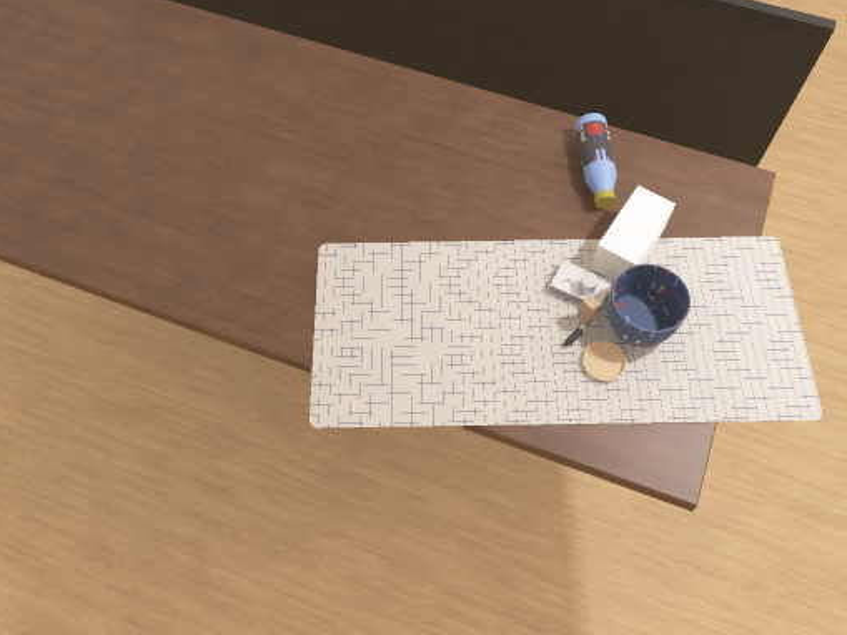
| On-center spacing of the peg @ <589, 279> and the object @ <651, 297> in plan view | 0.09 m |
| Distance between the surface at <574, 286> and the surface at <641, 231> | 0.12 m |
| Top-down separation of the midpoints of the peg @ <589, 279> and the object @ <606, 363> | 0.11 m |
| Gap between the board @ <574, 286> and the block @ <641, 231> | 0.01 m |
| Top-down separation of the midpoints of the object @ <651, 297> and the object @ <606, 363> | 0.09 m |
